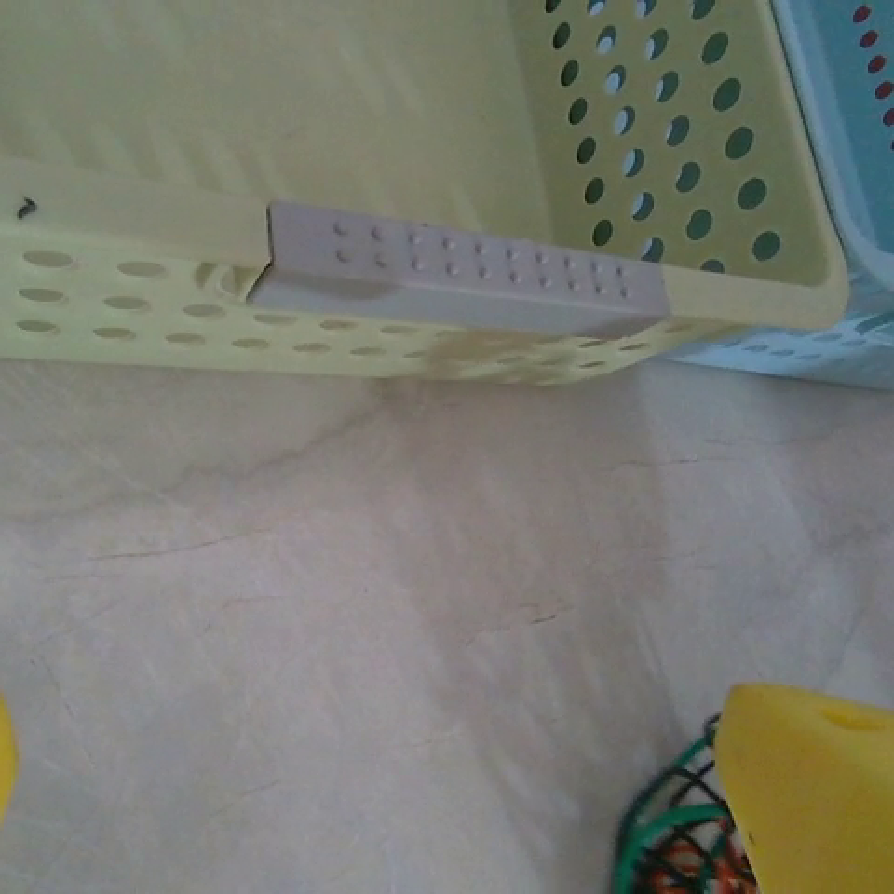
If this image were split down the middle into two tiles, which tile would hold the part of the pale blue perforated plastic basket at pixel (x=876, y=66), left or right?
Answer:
Right.
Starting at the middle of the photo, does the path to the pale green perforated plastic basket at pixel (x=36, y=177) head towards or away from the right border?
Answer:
Away from.
